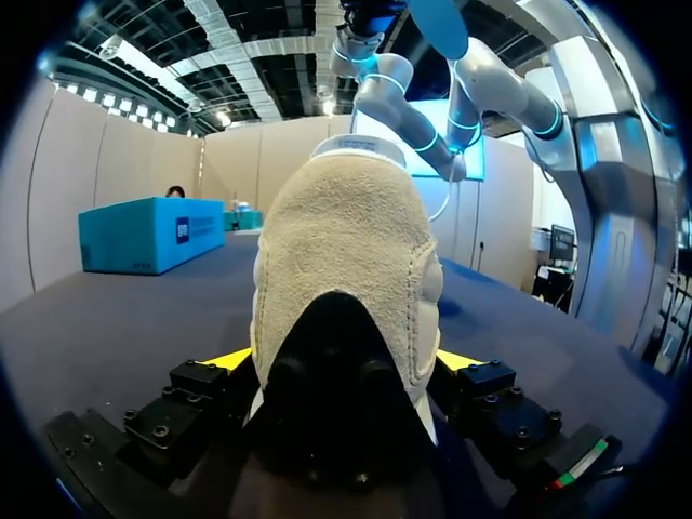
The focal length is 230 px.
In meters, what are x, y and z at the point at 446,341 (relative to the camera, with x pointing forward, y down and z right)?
(0.183, 0.069, 0.092)

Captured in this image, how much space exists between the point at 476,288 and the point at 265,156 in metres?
2.397

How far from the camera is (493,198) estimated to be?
204.0 centimetres

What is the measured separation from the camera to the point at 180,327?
17.3 centimetres

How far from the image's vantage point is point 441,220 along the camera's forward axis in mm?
2068

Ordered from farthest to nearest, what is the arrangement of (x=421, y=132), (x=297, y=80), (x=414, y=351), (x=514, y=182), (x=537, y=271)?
(x=297, y=80) → (x=514, y=182) → (x=537, y=271) → (x=421, y=132) → (x=414, y=351)

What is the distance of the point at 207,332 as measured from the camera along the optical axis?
17.4cm

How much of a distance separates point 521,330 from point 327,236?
24.8cm

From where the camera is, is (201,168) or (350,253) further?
(201,168)

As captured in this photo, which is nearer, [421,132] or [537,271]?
[421,132]

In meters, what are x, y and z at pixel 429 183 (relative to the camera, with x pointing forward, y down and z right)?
(1.993, -0.784, 0.824)

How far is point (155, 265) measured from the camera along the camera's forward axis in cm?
30.6

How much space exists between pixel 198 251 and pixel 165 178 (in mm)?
2270

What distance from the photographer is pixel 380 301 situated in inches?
2.51

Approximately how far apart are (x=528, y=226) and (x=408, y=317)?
2972 millimetres

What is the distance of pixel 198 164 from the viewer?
2.223 m

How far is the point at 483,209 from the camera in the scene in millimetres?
2081

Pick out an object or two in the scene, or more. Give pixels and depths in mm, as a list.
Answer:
- shoe [344, 239]: 66 mm
